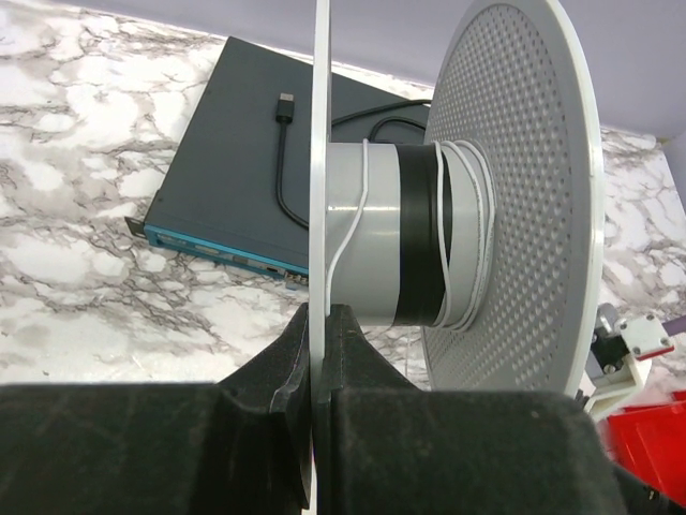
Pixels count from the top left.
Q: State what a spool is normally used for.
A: It is normally used for winding and storing cable, wire or similar material.
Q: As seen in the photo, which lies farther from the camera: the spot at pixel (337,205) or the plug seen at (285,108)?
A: the plug seen at (285,108)
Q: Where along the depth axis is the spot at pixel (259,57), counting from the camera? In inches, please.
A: approx. 21.1 inches
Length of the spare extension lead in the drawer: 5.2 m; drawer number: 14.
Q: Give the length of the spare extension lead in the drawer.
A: 5.2 m
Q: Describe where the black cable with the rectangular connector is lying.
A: It is lying on top of the flat dark box.
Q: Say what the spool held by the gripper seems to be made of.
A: It seems to be made of light grey or whitish plastic.
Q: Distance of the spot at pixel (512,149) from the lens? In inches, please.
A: approx. 5.3 inches
